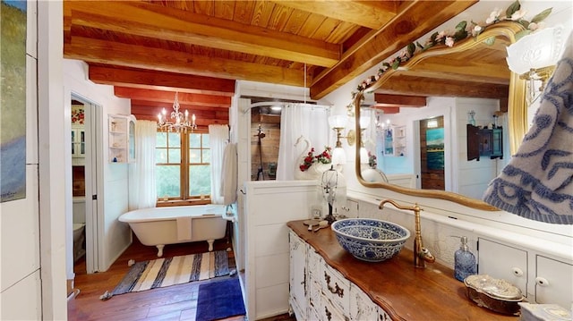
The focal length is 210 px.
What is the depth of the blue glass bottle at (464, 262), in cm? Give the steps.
Opposite edges: (462, 236), (462, 281)
Actual span ~ 20.2 cm
Span in pixels = 281 - 236 = 45 px
Depth = focal length * actual span / span in pixels = 210 * 20.2 / 45 = 94.3 cm
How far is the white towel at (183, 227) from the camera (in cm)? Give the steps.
Opposite edges: (183, 216), (183, 240)
Actual span ~ 35.5 cm
Span in pixels = 240 - 216 = 24 px
Depth = focal length * actual span / span in pixels = 210 * 35.5 / 24 = 310.6 cm
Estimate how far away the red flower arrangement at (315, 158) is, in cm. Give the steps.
Opposite edges: (299, 165), (331, 155)
Actual span ~ 35.3 cm
Span in pixels = sqrt((331 - 299)**2 + (165 - 155)**2) = 34 px
Depth = focal length * actual span / span in pixels = 210 * 35.3 / 34 = 218.0 cm
